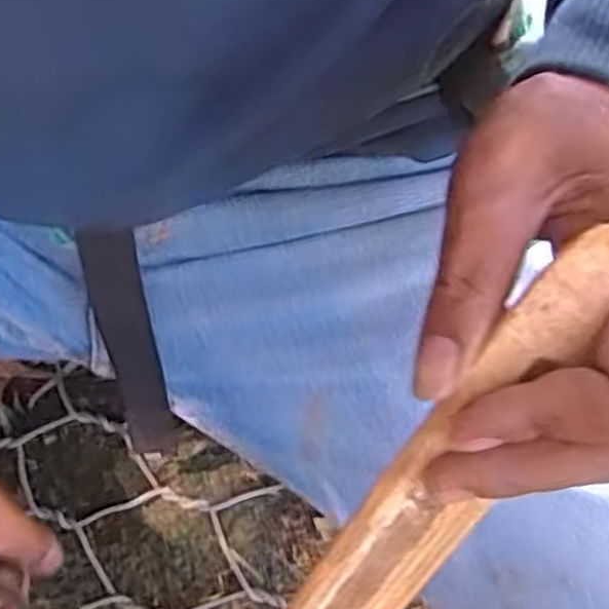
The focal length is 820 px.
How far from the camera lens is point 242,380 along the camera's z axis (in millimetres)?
374

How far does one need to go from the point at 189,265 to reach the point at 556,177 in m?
0.185

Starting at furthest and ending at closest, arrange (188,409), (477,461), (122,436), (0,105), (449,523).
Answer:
(122,436), (188,409), (0,105), (449,523), (477,461)

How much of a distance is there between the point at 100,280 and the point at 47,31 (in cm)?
10.8

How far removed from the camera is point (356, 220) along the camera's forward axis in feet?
1.170

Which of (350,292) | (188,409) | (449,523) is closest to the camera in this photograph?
(449,523)

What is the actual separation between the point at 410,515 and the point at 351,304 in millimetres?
133

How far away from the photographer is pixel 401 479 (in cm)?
23.3

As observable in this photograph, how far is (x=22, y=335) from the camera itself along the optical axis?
392 mm

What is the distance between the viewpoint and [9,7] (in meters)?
0.249

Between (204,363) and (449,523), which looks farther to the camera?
(204,363)

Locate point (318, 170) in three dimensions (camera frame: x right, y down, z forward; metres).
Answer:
(0.006, -0.054, 0.347)

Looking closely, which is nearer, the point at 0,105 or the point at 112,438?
the point at 0,105

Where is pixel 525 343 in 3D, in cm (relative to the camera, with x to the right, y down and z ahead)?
(5.5, 1.0, 20.7)

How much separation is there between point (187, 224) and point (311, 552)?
0.625 ft

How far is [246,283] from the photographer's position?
1.188 feet

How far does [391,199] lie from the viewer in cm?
35.8

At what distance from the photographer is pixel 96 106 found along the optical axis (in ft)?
0.937

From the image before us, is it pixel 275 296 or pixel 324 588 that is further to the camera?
pixel 275 296

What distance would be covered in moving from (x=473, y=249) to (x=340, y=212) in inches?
5.88

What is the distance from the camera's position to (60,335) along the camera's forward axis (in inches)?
15.29

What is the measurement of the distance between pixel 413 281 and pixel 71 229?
142 millimetres

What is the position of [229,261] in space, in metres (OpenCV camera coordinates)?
(-0.032, -0.018, 0.359)
